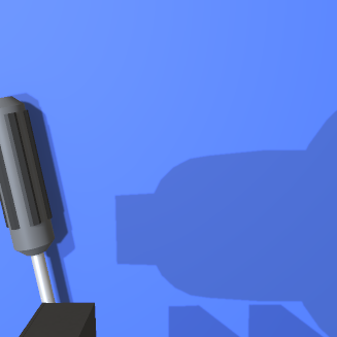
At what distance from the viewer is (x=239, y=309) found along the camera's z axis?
0.177 m

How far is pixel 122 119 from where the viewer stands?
0.553ft

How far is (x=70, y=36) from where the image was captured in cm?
16.5

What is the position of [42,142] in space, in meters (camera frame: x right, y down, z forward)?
(-0.040, -0.008, 0.172)

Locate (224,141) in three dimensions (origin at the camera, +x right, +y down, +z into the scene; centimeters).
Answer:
(1.8, -0.9, 16.7)

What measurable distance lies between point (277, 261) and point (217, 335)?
3.3cm

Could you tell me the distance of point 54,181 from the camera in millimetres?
174

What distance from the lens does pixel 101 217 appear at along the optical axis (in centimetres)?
17.5

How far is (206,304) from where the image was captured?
0.584 ft

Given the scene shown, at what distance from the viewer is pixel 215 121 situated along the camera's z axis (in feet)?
0.544

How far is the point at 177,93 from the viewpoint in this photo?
0.165m
